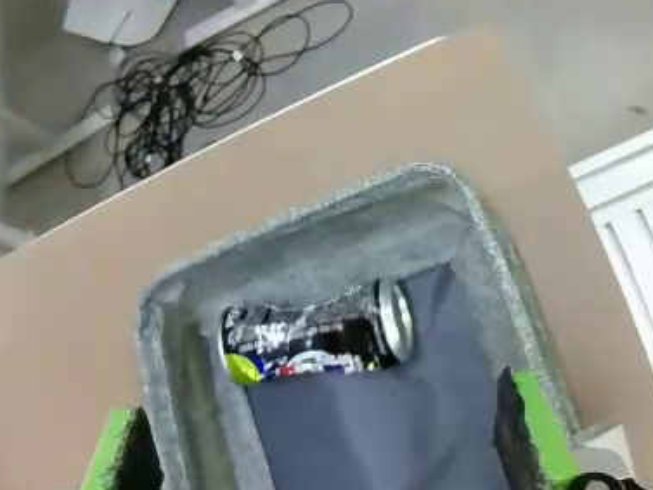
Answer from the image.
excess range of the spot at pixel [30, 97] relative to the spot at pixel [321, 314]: 60.6 inches
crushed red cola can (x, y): not in frame
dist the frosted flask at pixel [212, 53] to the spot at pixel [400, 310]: not in frame
